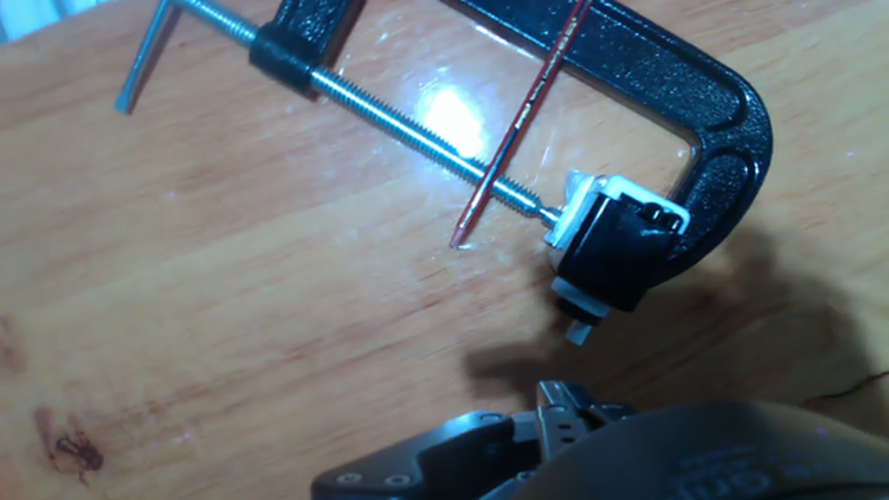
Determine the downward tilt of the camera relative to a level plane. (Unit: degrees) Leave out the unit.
83
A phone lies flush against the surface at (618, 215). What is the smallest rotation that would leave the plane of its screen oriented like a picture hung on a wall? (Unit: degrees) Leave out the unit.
81
